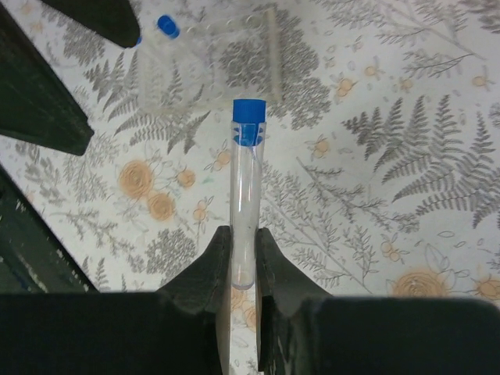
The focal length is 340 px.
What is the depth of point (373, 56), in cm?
30.3
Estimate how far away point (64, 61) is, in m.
0.382
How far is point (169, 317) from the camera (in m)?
0.034
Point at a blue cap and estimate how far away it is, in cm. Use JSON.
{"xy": [249, 108], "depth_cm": 12.4}
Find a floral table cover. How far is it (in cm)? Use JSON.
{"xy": [419, 202], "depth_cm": 29.0}
